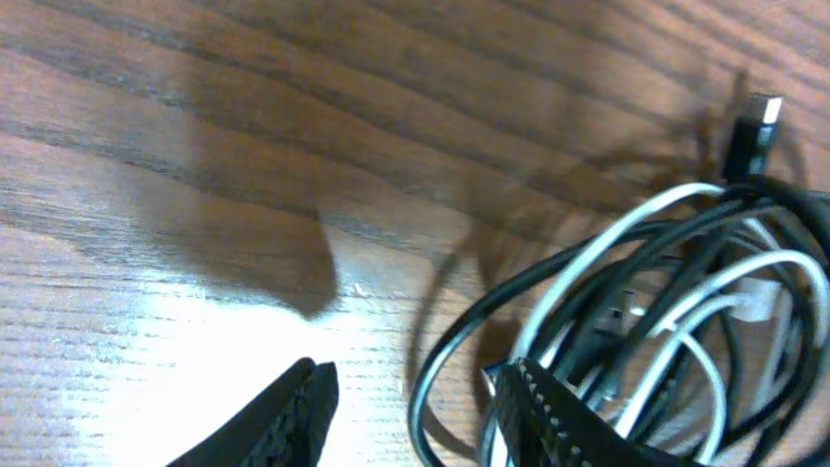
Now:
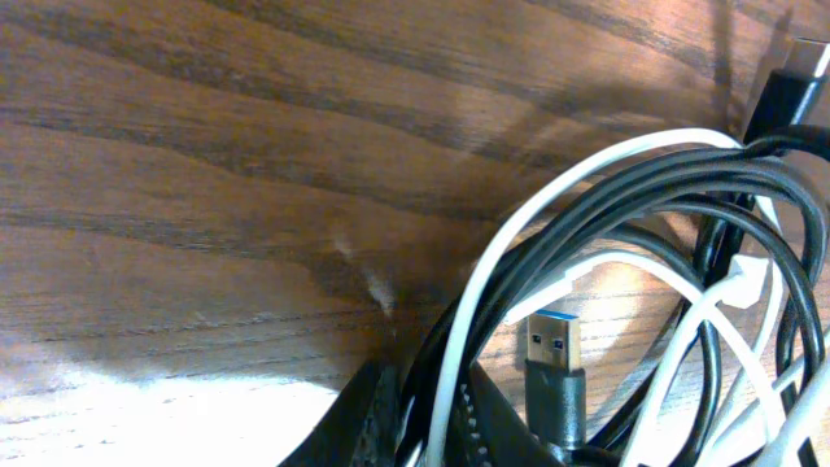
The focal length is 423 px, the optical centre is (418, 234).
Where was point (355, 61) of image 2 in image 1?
[486, 129]
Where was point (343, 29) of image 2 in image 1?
[482, 109]
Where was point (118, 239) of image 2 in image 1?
[324, 226]
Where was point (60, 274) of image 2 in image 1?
[286, 244]
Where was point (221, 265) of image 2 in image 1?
[378, 252]
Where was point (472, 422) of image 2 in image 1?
on the gripper
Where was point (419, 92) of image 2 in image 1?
[522, 152]
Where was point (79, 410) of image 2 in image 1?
[267, 343]
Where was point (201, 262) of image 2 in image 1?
[367, 249]
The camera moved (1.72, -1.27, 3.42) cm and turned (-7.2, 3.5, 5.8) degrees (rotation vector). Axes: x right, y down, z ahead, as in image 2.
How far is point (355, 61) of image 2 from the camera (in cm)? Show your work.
Same point in image 1: (486, 129)
Lens distortion: small
Corrected for the turn = (486, 129) rotated by (7.2, -3.5, -5.8) degrees = (448, 66)
Shift in x = 448 - 355 = 93 px
Pixels from centre = 448 - 418 = 30 px
Depth = (focal length * move right - pixels from centre * move ahead) / shift = (423 * 1.72 - 30 * 3.42) / 93 = (727.56 - 102.6) / 93 = 624.96 / 93 = 6.7 cm
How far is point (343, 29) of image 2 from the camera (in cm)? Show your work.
Same point in image 1: (482, 109)
Lens distortion: small
Corrected for the turn = (482, 109) rotated by (7.2, -3.5, -5.8) degrees = (442, 45)
Shift in x = 442 - 343 = 99 px
Pixels from centre = 442 - 418 = 24 px
Depth = (focal length * move right - pixels from centre * move ahead) / shift = (423 * 1.72 - 24 * 3.42) / 99 = (727.56 - 82.08) / 99 = 645.48 / 99 = 6.5 cm
